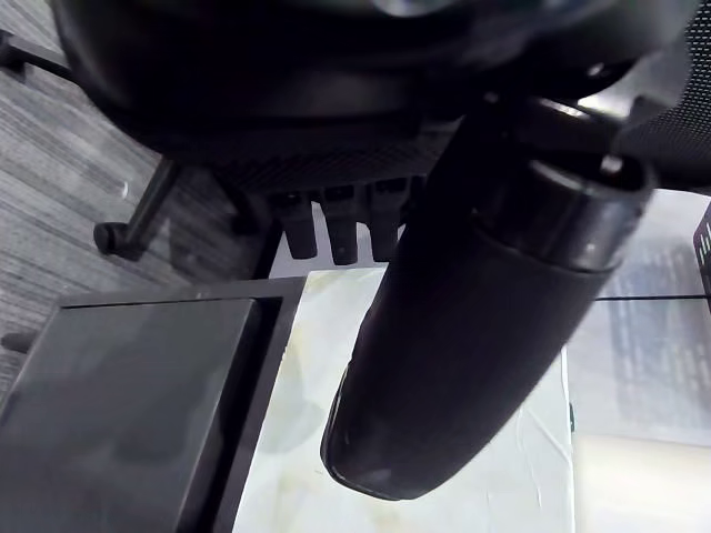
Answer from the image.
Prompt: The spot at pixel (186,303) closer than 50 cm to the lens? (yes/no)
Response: Yes

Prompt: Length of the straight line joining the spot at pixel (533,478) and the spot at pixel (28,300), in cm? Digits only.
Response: 82.6

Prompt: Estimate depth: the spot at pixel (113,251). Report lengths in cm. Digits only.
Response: 69.9

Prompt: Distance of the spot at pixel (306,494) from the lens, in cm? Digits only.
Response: 16.7

